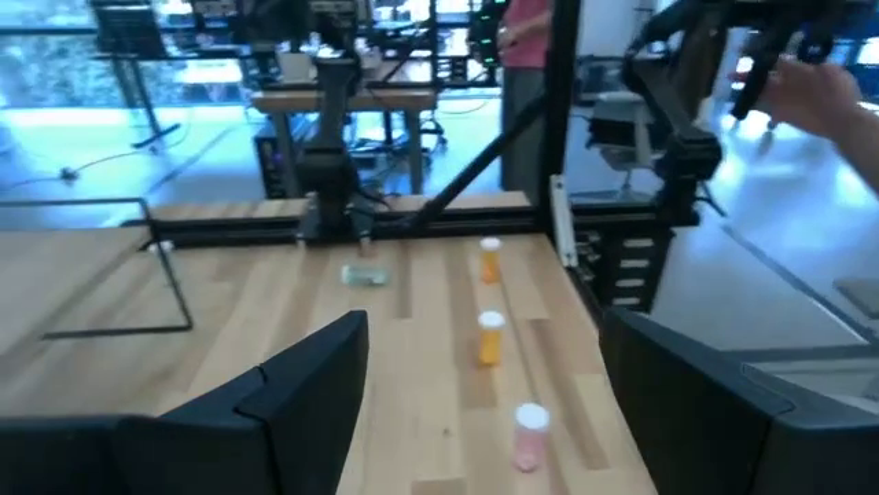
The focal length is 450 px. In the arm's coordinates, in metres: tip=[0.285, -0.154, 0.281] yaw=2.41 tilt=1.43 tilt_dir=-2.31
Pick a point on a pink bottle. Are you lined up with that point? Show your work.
Pink bottle: at (532, 414)
Where the gripper would land if lowered vertically: below the picture
Error right in the picture ≈ 0.070 m
Error up in the picture ≈ 0.177 m
Picture right, in the arm's axes = (cos(yaw), sin(yaw)) = (cos(2.41), sin(2.41)) = (-0.744, 0.668)
Picture up, in the arm's axes = (-sin(yaw), cos(yaw)) = (-0.668, -0.744)
Move = error right × picture right + error up × picture up = 0.070 × (-0.744, 0.668) + 0.177 × (-0.668, -0.744) = (-0.170, -0.085) m
Goal = tip + move = (0.285, -0.154) + (-0.170, -0.085) = (0.115, -0.239) m
Length of the move = √((-0.170)² + (-0.085)²) = 0.190 m
Lined up (within 0.02 m)? 0.190 ≥ 0.02, so no
